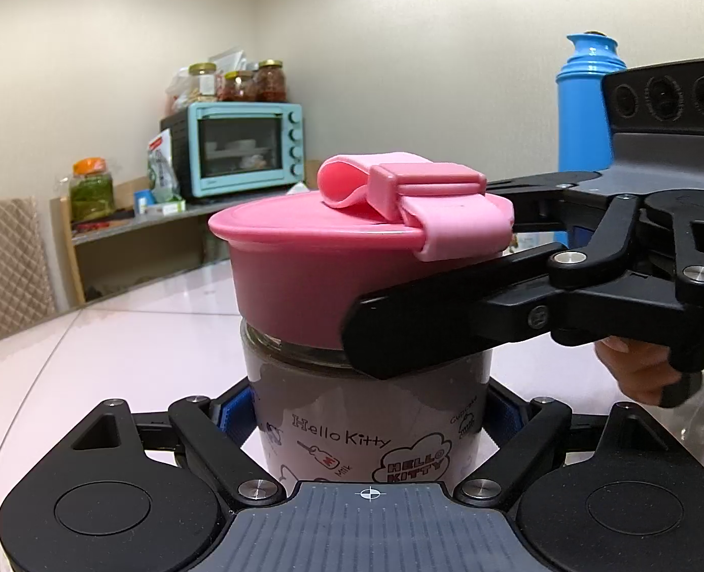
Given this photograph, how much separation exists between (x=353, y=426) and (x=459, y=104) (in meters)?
1.035

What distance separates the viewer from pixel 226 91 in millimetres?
1053

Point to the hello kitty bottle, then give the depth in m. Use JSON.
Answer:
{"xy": [368, 425], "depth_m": 0.086}

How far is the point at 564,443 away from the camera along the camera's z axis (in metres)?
0.079

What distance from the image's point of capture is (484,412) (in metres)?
0.105

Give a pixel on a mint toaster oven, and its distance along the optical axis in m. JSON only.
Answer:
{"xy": [247, 148], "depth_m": 1.157}

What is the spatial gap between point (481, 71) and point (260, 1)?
1002 millimetres

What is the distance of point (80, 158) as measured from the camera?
90.8cm

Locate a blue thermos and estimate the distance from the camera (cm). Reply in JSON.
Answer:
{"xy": [589, 100], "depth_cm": 36.0}

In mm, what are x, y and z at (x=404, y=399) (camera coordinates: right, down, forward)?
(12, 26, 85)

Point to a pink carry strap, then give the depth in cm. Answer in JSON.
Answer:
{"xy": [419, 207], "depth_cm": 7.5}

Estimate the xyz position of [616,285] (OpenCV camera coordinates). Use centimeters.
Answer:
(5.3, 0.0, 6.3)

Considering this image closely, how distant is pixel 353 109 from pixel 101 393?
1114 millimetres

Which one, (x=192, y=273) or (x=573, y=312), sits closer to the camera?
(x=573, y=312)

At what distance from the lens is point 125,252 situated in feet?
3.462

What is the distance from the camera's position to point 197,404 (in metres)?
0.094

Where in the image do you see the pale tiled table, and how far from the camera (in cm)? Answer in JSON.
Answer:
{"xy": [115, 349], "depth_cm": 32.2}

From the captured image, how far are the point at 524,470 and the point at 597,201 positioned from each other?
0.098 metres

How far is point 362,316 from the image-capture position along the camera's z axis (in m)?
0.073

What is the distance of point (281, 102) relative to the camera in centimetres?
118.5

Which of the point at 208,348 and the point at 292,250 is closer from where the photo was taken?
the point at 292,250

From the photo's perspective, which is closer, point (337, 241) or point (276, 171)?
point (337, 241)
